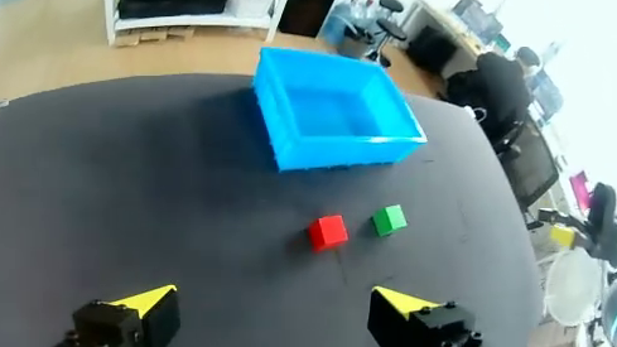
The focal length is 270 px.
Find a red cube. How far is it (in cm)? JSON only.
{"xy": [331, 232], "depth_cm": 27.9}
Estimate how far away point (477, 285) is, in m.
0.35
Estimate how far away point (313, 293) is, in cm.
27.0
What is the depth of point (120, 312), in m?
0.07
